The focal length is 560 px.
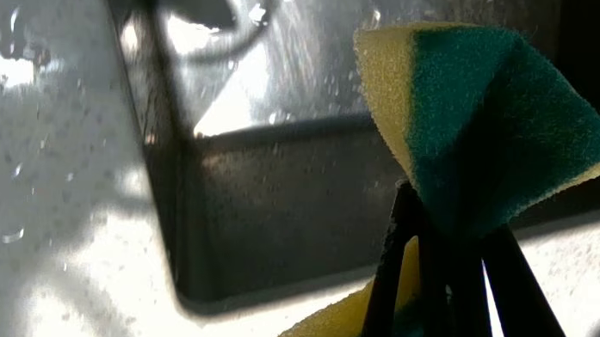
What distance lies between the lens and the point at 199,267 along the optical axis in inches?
11.80

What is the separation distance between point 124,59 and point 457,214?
0.17m

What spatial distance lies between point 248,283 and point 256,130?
199 mm

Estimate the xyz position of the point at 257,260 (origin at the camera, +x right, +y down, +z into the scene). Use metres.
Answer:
(-0.022, 0.051, 0.311)

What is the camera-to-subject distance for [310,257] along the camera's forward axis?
310 millimetres

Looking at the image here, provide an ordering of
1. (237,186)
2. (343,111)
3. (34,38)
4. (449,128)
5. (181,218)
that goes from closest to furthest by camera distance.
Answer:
(449,128) → (34,38) → (181,218) → (237,186) → (343,111)

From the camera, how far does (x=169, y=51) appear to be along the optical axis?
43.6cm

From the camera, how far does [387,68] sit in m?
0.12

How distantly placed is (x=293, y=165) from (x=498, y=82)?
326 millimetres

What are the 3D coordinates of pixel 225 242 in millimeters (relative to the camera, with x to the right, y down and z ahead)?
(-42, 43, 333)

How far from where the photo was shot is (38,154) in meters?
0.23

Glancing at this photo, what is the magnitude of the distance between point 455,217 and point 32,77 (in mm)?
179

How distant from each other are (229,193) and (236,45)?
4.77 inches

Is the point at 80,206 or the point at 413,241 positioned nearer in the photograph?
the point at 413,241

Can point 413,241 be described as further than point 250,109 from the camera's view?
No

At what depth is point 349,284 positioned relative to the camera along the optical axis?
0.28m

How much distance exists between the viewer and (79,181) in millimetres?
238

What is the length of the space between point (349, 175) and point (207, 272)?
0.471ft

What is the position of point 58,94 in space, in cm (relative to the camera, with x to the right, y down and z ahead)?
(-8.8, -2.6, 22.7)

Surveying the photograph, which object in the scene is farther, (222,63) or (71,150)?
(222,63)

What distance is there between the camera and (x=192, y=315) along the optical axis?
0.26 m

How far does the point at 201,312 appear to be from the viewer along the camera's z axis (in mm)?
267

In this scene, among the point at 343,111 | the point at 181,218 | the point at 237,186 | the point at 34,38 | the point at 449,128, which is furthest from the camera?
the point at 343,111
